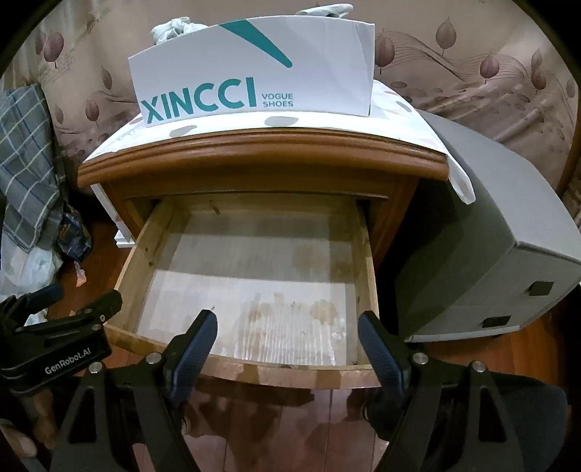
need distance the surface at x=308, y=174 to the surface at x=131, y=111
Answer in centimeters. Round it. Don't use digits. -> sixty-two centimetres
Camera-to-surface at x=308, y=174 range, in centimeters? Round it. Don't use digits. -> twenty-three centimetres
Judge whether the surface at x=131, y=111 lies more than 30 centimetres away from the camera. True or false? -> true
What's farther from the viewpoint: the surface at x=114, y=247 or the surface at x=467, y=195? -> the surface at x=114, y=247
